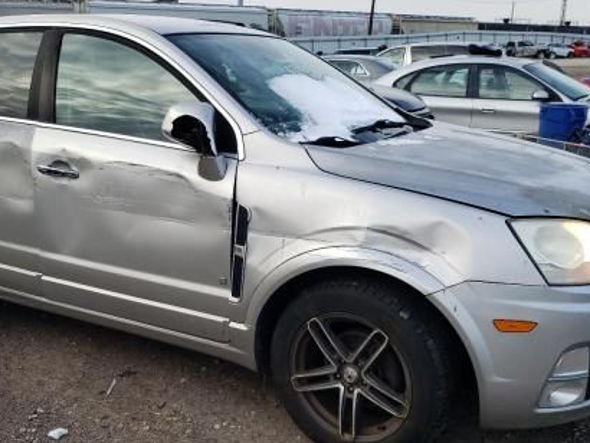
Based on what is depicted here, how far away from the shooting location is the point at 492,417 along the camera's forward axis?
281cm

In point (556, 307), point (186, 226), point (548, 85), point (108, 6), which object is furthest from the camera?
point (108, 6)

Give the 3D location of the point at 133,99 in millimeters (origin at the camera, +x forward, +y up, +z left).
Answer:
(3398, 564, 753)

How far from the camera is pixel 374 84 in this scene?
9.78 metres

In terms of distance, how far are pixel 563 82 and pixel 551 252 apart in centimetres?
752

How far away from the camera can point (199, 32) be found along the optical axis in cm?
366

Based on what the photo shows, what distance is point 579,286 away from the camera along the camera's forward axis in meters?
2.72

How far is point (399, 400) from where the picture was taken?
288 cm

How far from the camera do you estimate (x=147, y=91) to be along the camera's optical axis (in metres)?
3.38

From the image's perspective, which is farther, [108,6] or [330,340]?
[108,6]

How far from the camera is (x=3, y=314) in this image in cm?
458

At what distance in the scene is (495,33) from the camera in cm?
4899

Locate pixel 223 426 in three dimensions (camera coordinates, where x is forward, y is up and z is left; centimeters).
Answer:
(333, -95, 33)

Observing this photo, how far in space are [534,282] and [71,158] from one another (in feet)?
6.91

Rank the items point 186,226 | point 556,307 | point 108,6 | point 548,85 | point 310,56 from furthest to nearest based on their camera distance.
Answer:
point 108,6 > point 548,85 > point 310,56 > point 186,226 > point 556,307

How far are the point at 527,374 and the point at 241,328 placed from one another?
116 cm

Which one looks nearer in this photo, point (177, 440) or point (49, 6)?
point (177, 440)

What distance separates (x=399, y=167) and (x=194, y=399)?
1526 millimetres

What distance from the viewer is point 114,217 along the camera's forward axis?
3322mm

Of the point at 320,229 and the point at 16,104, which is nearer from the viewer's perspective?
the point at 320,229

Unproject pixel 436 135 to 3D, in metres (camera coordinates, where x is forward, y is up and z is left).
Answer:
(3.78, 0.43, -0.71)

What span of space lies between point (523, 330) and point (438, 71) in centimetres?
759

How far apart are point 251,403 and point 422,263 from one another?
1.29 metres
